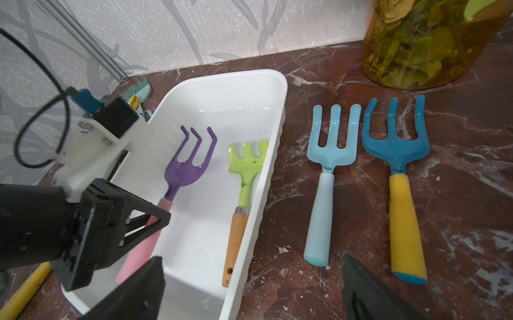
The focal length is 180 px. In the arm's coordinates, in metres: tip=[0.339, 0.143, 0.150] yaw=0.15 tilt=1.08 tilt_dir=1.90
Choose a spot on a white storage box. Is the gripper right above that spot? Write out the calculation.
White storage box: at (277, 124)
Where the gripper would land: (292, 278)
Error right in the picture ~ 0.010 m (measured in the arm's xy plane; from this camera angle, the point appears left of the landing spot)
Error up in the picture ~ 0.154 m
Picture right, in the arm's axes = (cos(yaw), sin(yaw)) = (cos(0.15), sin(0.15)) = (0.989, 0.149)
Picture up, in the arm's axes = (-sin(yaw), cos(yaw)) = (-0.149, 0.989)
Move = error right * picture right + error up * picture up = 0.010 * (0.989, 0.149) + 0.154 * (-0.149, 0.989) = (-0.013, 0.154) m
Target = tip + move = (0.339, 0.143) + (-0.013, 0.154) = (0.326, 0.297) m
Length of the move = sqrt((-0.013)**2 + 0.154**2) = 0.155 m
Lined up (within 0.02 m)? 0.155 >= 0.02, so no
